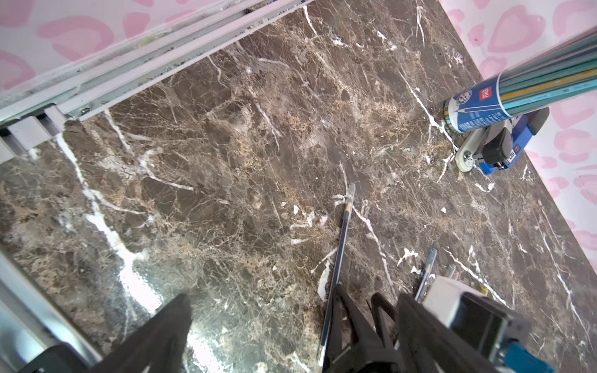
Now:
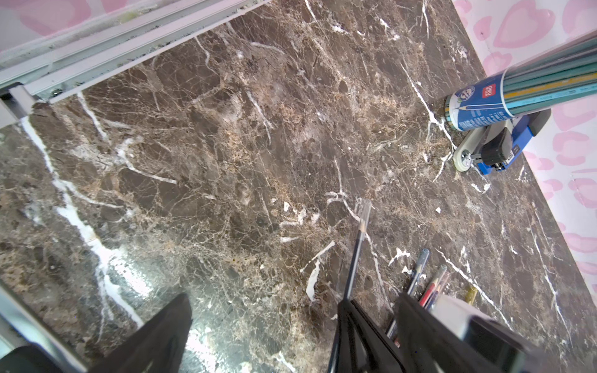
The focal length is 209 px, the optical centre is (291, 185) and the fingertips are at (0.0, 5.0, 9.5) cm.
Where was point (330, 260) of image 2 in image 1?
[340, 261]
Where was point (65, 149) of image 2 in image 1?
[93, 161]
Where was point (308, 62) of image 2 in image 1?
[311, 74]
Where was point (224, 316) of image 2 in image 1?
[240, 317]
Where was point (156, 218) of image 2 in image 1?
[175, 223]
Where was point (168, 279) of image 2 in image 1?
[187, 281]
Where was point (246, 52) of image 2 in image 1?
[254, 68]
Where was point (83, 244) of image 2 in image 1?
[109, 249]
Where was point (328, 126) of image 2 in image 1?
[332, 133]
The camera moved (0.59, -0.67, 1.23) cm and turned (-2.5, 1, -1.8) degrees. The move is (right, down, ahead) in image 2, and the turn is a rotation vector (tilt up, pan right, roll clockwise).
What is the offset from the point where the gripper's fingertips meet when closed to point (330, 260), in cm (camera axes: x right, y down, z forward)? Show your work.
Match in image 1: (340, 261)
Lens distortion: small
Without the rotation = (340, 261) rotated by (2.5, -1, 1.8) degrees = (333, 252)
Shift in y = 252 − 260 = -8 px, too small to triangulate
Depth by eye ≈ 26.1 cm
Right of the camera ≈ 4.9 cm
Down from the camera ≈ 8.7 cm
From the fingertips = (right, down, depth) − fingertips = (4.9, 8.7, 26.1) − (0.0, 5.0, 9.5) = (4.9, 3.7, 16.6) cm
Between the fingers? no
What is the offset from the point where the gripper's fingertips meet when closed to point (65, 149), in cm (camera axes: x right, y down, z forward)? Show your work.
Match in image 1: (93, 161)
Lens distortion: small
Without the rotation = (93, 161) rotated by (2.5, -1, 1.8) degrees = (86, 145)
Shift in x = 86 − 65 = 21 px
Pixels from centre = 86 − 291 = -205 px
Depth = (focal length × move right − pixels from centre × move ahead) ÷ shift = (209 × 0.59 − (-205) × 1.23) ÷ 21 = (123.31 − (-252.15)) ÷ 21 = 375.46 ÷ 21 = 17.9 cm
Right of the camera ≈ -19.4 cm
Down from the camera ≈ -2.9 cm
From the fingertips = (right, down, depth) − fingertips = (-19.4, -2.9, 17.9) − (0.0, 5.0, 9.5) = (-19.4, -7.9, 8.4) cm
Between the fingers? no
